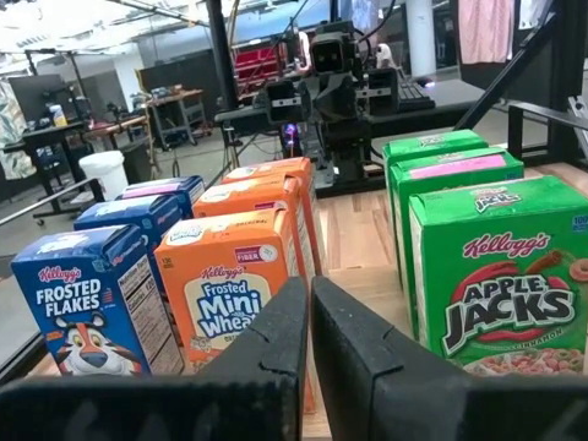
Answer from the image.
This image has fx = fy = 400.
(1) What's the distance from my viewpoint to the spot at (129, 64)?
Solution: Around 15.2 ft
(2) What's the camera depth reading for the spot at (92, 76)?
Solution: Around 14.7 ft
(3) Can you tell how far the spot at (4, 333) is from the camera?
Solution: Around 7.3 ft
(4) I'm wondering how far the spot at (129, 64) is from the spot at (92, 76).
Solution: Around 1.5 ft
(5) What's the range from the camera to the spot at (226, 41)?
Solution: Around 3.9 ft
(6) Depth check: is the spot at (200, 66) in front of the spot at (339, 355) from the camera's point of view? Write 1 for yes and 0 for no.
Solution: 0
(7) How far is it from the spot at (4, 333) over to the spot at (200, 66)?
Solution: Around 12.0 ft
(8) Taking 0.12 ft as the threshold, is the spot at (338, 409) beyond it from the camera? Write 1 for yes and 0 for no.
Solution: 1
